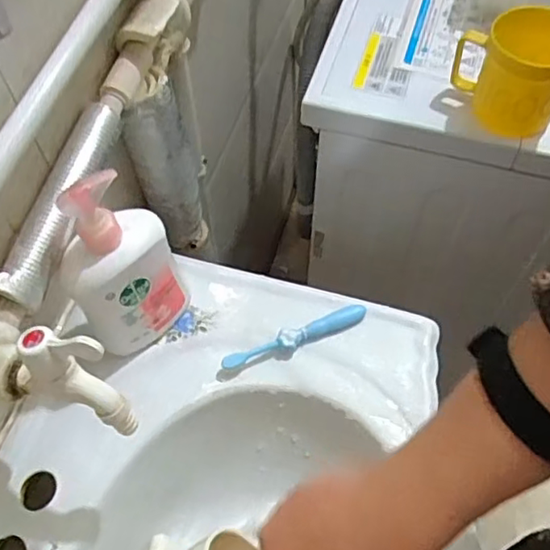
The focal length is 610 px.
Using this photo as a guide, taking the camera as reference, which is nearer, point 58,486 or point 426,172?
point 58,486

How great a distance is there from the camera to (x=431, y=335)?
0.569m

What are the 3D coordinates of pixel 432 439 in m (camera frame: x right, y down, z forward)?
(0.087, 0.092, 0.334)

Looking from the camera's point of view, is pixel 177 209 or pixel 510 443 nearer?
pixel 510 443

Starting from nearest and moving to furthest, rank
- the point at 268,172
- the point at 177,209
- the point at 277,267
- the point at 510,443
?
the point at 510,443
the point at 177,209
the point at 268,172
the point at 277,267

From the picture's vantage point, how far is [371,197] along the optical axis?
721 millimetres

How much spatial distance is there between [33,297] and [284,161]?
102.2cm

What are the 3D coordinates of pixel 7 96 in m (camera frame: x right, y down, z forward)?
(-0.194, -0.129, 0.445)

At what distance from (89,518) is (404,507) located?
28.8 centimetres

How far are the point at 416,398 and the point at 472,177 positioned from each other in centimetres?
24.9

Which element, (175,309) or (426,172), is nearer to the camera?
(175,309)

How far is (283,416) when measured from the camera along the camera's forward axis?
22.38 inches

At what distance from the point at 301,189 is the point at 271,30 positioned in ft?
2.030

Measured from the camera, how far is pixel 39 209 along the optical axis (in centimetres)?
49.0

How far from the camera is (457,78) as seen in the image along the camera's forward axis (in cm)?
62.6

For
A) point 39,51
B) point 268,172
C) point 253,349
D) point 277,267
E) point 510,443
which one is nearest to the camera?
point 510,443

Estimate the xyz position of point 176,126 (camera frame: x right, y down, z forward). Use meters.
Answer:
(-0.100, -0.151, 0.618)

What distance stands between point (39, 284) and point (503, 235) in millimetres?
503

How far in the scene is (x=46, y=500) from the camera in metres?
0.512

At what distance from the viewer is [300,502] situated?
382 mm

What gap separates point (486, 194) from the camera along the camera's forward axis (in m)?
0.655

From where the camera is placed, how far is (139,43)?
1.823 ft

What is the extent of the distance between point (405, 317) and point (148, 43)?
0.348 metres
